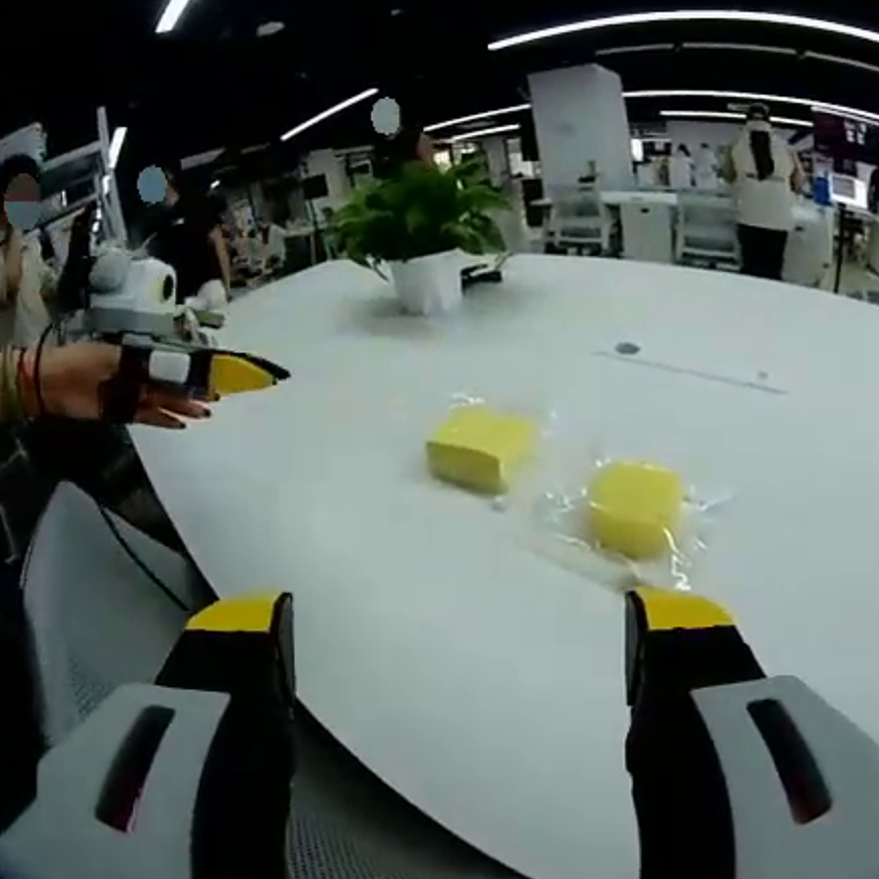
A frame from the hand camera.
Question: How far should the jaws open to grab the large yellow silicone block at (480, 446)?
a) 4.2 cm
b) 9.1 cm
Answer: b

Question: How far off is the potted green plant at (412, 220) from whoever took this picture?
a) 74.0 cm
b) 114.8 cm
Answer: a

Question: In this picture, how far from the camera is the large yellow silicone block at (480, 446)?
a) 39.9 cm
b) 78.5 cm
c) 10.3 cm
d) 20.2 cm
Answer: a

